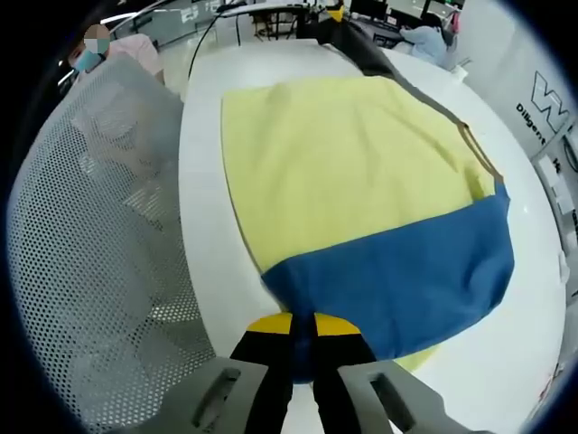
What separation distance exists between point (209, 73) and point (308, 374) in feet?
1.476

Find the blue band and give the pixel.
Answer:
(407, 272)

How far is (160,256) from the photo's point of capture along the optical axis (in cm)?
12.4

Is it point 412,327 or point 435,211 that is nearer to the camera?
point 412,327

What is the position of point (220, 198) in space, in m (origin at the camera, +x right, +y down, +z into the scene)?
(-0.065, -0.023, 0.147)

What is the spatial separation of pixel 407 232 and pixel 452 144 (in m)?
0.199

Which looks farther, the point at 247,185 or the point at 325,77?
the point at 325,77

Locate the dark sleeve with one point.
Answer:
[362,45]

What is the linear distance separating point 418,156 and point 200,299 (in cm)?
25.2

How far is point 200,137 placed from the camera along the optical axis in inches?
6.85

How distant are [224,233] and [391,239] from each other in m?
0.130

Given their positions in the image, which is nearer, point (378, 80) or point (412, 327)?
point (412, 327)

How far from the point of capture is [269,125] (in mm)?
177

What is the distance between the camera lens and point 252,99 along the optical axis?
0.198m

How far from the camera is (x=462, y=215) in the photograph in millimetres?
151

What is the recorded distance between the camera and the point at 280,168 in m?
0.157

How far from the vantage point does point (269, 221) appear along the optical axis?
0.460 ft

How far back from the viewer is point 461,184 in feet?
0.557

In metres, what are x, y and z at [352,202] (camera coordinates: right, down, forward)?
(0.042, -0.020, 0.149)
